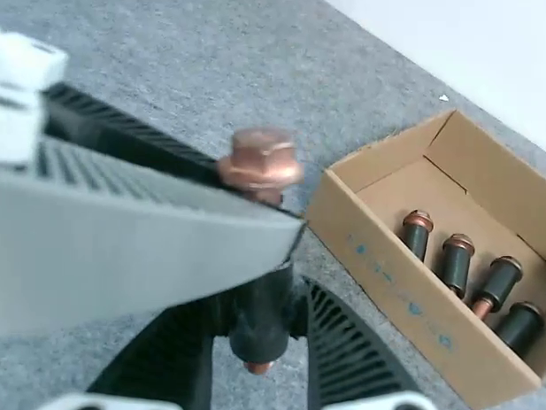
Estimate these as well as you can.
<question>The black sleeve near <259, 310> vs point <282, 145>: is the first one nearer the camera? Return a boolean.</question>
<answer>false</answer>
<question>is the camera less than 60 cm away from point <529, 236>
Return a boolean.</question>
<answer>true</answer>
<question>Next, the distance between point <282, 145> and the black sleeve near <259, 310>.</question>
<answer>49 mm</answer>
